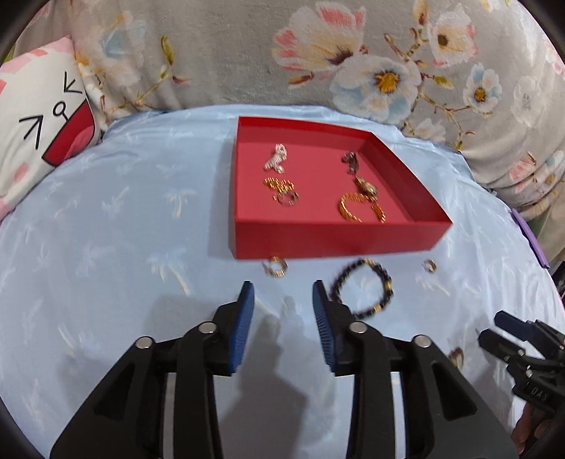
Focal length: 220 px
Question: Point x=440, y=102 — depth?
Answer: 0.382 meters

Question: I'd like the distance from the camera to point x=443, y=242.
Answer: 0.243 meters

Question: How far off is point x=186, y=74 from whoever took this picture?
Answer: 0.336 meters

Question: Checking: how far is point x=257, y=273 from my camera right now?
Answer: 0.177 meters

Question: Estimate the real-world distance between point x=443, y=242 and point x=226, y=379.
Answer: 0.301 meters

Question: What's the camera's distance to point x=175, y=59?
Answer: 0.301 meters

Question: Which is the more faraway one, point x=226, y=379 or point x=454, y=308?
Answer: point x=454, y=308

